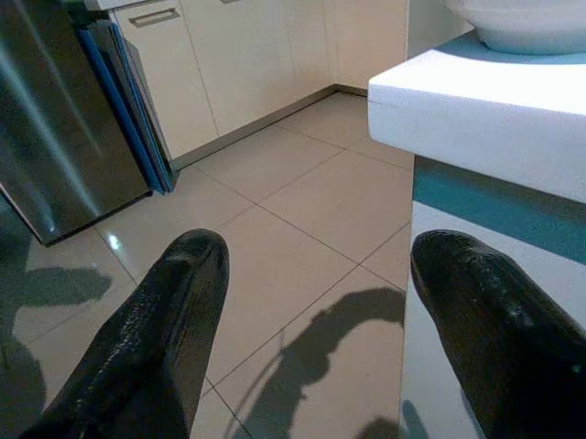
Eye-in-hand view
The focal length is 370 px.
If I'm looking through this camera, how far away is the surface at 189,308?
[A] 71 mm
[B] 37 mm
A
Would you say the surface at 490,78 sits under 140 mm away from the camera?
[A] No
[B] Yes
A
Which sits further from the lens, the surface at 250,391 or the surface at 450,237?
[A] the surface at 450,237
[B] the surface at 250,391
B
